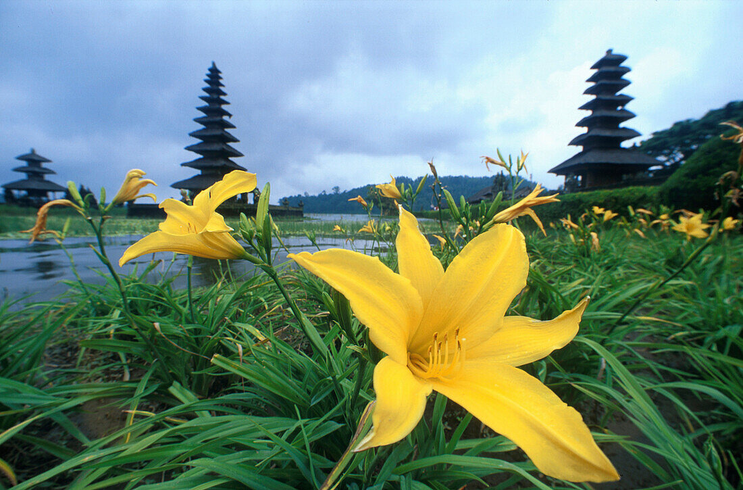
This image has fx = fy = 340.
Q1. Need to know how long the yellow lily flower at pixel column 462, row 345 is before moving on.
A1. 5 inches

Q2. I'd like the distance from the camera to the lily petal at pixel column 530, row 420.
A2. 4 inches

